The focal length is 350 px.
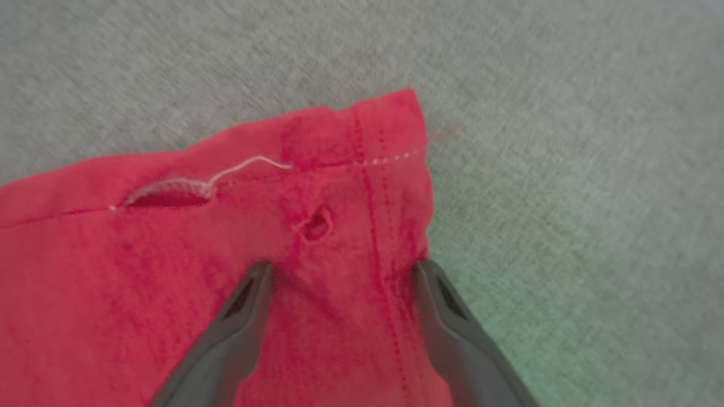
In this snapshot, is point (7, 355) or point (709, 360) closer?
point (7, 355)

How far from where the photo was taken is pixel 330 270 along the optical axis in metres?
0.11

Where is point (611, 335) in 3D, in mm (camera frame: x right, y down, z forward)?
(81, 43, 118)

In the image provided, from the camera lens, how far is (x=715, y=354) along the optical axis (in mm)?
123

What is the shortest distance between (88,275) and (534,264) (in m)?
0.14

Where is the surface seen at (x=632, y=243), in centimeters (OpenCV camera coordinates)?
(9.0, 1.3, 12.2)

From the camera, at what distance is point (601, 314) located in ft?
0.39

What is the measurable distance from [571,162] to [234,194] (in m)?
0.11

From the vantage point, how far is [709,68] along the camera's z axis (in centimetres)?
13.5

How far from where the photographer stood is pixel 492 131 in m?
0.12

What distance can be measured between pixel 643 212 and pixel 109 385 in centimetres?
18.2

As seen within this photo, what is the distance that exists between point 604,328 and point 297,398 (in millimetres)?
102

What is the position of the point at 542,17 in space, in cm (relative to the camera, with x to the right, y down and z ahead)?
(6.3, -6.5, 12.6)

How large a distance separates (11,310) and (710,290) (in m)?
0.23

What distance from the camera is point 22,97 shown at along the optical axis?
0.331 feet

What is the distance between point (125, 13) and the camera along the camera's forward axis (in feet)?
0.35

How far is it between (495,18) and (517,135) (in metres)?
0.04

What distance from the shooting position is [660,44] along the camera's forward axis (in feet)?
0.44

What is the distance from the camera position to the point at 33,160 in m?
0.10

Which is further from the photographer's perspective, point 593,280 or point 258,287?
point 593,280
